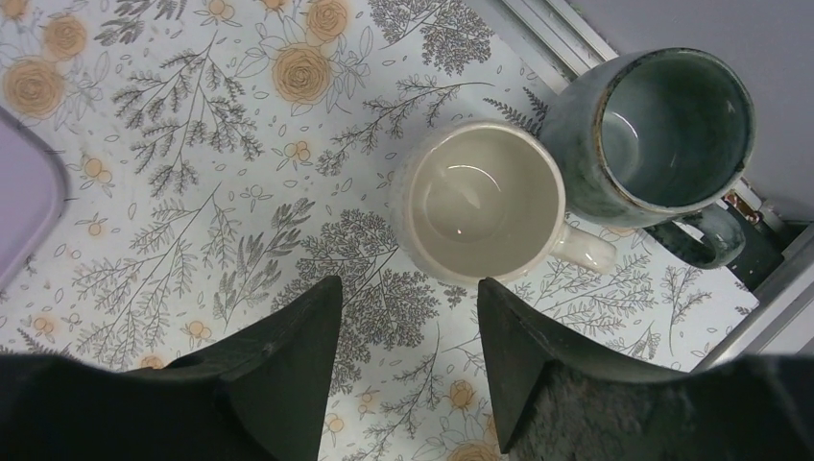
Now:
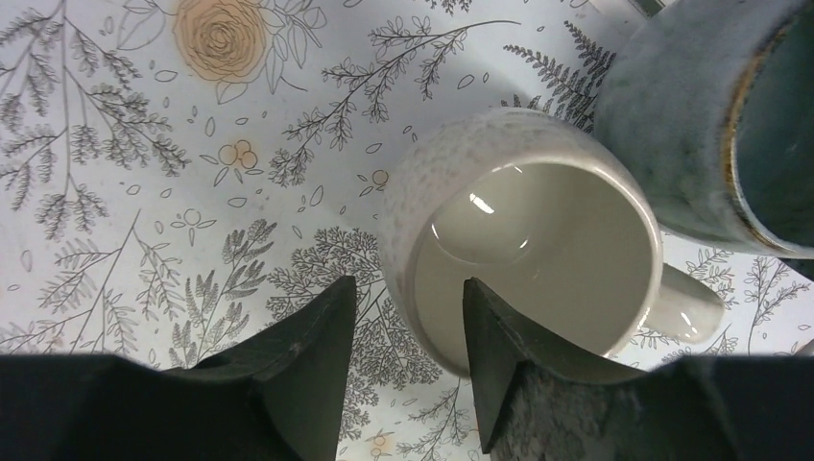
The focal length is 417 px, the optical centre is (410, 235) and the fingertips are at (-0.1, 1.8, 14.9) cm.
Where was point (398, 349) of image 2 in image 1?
[391, 313]
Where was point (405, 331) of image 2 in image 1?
[398, 298]
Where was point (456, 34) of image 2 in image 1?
[452, 88]
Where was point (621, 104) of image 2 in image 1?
[552, 132]
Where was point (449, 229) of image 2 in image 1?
[438, 215]
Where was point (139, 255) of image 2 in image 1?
[212, 216]
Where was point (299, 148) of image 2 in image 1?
[340, 150]
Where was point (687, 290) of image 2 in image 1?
[589, 239]
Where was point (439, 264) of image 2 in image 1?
[429, 241]
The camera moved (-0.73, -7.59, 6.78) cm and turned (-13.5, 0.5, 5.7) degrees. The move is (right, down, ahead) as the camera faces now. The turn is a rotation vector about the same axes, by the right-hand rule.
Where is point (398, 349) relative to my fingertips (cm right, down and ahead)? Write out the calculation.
Match in image 1: (391, 313)
Lens distortion: small
Without the rotation = (391, 313) rotated by (13.5, -0.5, -5.7) degrees = (391, 216)
Parallax in y = 216 - 349 = -133 px
Pixels from centre = 216 - 235 = -19 px
Depth = (focal length * move down - pixels from centre * move ahead) / parallax = (417 * (-7.59) - (-19) * 6.78) / (-133) = (-3165.03 - (-128.82)) / (-133) = -3036.21 / (-133) = 22.8 cm
Right of the camera = (x - centre x) * depth / focal length = (398 - 410) * 22.8 / 417 = -0.7 cm
Down from the camera = (y - centre y) * depth / focal length = (349 - 235) * 22.8 / 417 = 6.2 cm
Offset = (right, down, depth) - fingertips = (-0.7, 6.2, 22.8) - (-0.1, 1.8, 14.9) = (-0.6, 4.4, 7.9) cm
Would closing now pinch that exact spot? no
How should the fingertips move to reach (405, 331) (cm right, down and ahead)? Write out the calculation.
Match in image 1: (398, 298)
Lens distortion: small
Without the rotation = (398, 298) rotated by (13.5, -0.5, -5.7) degrees = (396, 200)
Parallax in y = 200 - 331 = -131 px
Pixels from centre = 200 - 235 = -35 px
Depth = (focal length * move down - pixels from centre * move ahead) / parallax = (417 * (-7.59) - (-35) * 6.78) / (-131) = (-3165.03 - (-237.3)) / (-131) = -2927.73 / (-131) = 22.3 cm
Right of the camera = (x - centre x) * depth / focal length = (405 - 410) * 22.3 / 417 = -0.3 cm
Down from the camera = (y - centre y) * depth / focal length = (331 - 235) * 22.3 / 417 = 5.1 cm
Offset = (right, down, depth) - fingertips = (-0.3, 5.1, 22.3) - (-0.1, 1.8, 14.9) = (-0.2, 3.3, 7.4) cm
Would closing now pinch that exact spot? no
